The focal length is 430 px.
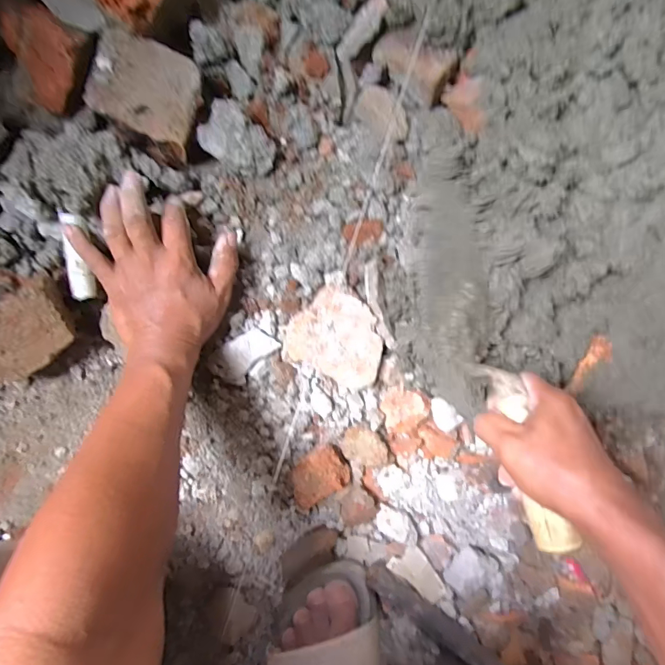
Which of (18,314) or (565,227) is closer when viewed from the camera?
(18,314)

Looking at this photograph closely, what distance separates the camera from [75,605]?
0.176 meters

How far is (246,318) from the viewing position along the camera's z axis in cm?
41.3

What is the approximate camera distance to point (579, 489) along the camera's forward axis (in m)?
0.264

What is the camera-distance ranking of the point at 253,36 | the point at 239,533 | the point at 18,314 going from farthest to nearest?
the point at 239,533
the point at 253,36
the point at 18,314

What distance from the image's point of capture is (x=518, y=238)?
1.272 feet

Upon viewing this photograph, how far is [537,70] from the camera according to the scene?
374 mm

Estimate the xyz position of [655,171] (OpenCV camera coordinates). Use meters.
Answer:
(0.288, -0.143, 0.381)

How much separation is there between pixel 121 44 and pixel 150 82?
35 millimetres

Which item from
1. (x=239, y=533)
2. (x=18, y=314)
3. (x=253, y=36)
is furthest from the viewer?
(x=239, y=533)

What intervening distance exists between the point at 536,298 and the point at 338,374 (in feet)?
0.667

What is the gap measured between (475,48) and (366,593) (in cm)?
54.4

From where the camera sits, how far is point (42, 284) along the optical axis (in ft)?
1.114

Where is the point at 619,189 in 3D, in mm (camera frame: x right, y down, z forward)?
(257, -128, 382)

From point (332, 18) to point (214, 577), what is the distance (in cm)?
54.4

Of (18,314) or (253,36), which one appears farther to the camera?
(253,36)

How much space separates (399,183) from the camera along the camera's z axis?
40.4 centimetres

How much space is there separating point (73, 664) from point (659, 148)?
53.6cm

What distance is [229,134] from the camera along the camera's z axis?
37.4 cm

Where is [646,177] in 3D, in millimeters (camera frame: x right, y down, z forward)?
(281, -139, 381)

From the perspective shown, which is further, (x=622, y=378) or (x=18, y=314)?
(x=622, y=378)

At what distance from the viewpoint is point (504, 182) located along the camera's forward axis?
382 mm

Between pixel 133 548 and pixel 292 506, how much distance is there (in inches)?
9.63
